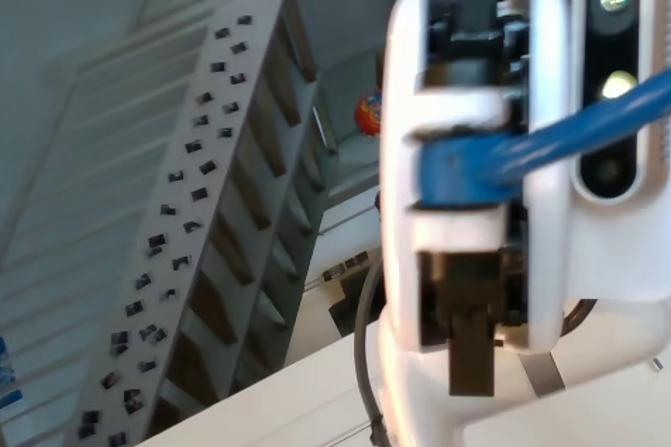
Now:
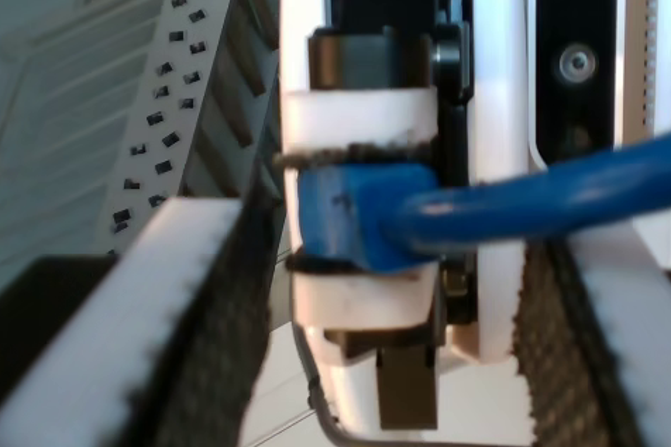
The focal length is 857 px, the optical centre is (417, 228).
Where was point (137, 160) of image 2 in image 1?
[174, 186]
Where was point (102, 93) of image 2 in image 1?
[143, 120]
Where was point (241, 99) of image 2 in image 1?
[277, 130]
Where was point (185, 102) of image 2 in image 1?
[223, 131]
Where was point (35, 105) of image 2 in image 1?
[78, 129]
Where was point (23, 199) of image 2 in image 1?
[61, 220]
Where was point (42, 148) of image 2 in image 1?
[83, 171]
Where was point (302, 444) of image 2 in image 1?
out of view
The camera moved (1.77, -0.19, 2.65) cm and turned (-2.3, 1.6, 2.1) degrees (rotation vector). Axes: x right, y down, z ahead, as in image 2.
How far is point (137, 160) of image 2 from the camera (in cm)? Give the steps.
In image 1: (174, 186)
Lens distortion: small
Corrected for the turn = (174, 186) rotated by (2.3, -1.6, -2.1) degrees = (145, 160)
Shift in x = 145 − 137 = 8 px, too small to triangulate
Depth by eye ≈ 289.2 cm
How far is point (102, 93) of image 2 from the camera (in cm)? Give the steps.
In image 1: (143, 120)
Lens distortion: small
Corrected for the turn = (143, 120) rotated by (2.3, -1.6, -2.1) degrees = (110, 94)
Shift in x = 110 − 102 = 8 px, too small to triangulate
Depth by eye ≈ 305.3 cm
